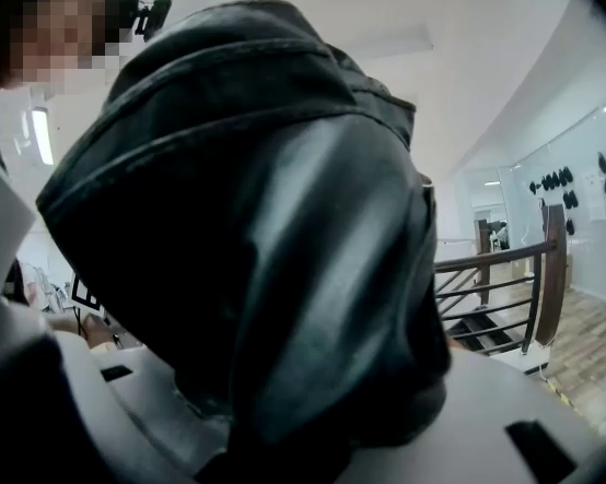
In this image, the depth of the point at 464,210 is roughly 2.3 meters.
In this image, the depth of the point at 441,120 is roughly 1.7 meters.
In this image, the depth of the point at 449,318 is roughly 0.9 meters.
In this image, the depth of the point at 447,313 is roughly 1.8 meters.
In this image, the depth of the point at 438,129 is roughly 1.9 meters.
